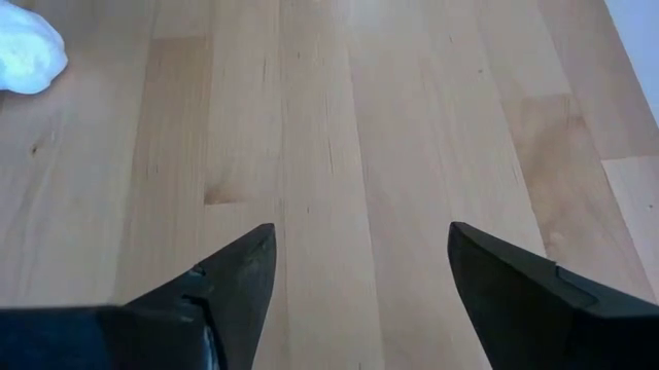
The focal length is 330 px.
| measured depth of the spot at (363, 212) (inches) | 7 |
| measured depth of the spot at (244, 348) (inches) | 3 |
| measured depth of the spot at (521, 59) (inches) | 9 |
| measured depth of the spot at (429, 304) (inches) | 7 |
